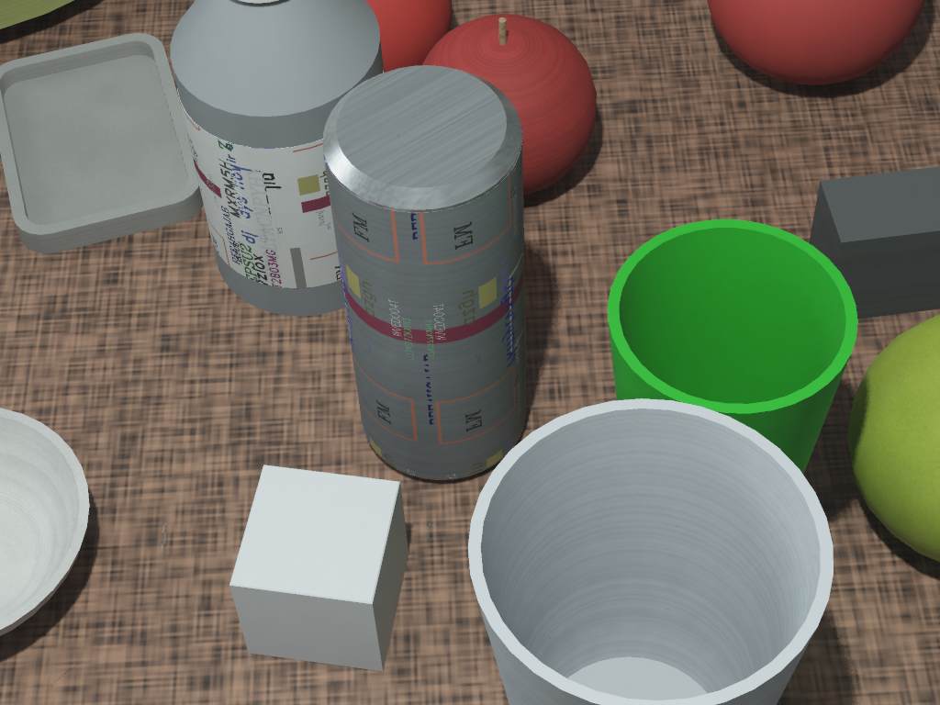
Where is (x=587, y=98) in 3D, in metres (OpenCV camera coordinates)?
(0.040, -0.086, 0.603)

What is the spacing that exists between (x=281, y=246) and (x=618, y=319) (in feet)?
0.49

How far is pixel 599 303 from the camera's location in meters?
0.60

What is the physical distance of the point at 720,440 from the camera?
0.44 meters

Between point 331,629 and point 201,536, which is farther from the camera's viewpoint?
point 201,536

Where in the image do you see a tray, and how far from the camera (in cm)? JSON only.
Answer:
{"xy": [95, 143], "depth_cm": 65.1}

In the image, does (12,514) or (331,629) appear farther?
(12,514)

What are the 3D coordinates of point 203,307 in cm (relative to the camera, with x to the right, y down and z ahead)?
(-9.1, -1.5, 60.6)

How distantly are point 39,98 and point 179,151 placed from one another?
6.3 cm

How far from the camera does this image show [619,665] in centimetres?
51.5

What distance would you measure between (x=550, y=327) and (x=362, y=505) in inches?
4.63

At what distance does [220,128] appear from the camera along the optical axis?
1.760ft

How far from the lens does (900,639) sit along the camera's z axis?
0.52 meters

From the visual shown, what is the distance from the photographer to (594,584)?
48.9cm

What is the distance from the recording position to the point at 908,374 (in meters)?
0.50

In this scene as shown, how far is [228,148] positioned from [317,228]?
1.68 inches

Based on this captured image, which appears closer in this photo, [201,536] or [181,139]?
[201,536]

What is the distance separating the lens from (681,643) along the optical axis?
504 millimetres

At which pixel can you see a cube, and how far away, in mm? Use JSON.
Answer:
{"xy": [321, 567], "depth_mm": 496}
